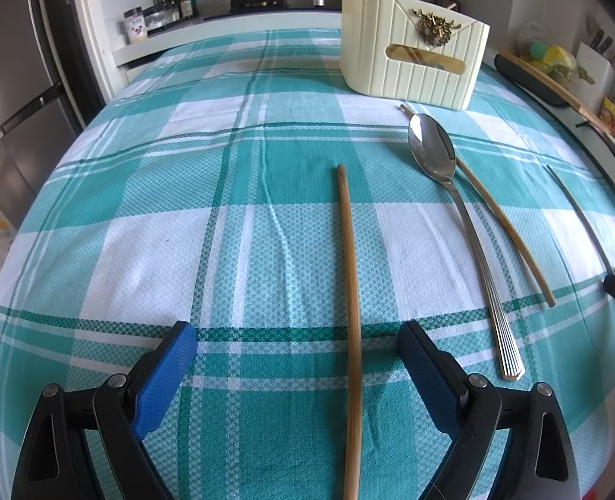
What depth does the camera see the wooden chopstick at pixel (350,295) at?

12.4 cm or so.

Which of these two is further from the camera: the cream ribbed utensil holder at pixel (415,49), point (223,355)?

The cream ribbed utensil holder at pixel (415,49), I'd say.

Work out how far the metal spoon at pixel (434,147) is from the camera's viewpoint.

I'd estimate 17.9 cm.

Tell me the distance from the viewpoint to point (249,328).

11.5 cm from the camera.

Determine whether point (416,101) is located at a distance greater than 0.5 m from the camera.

No.

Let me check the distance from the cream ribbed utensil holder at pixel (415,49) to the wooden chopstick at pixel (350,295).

Roughly 26.2 cm in a straight line.

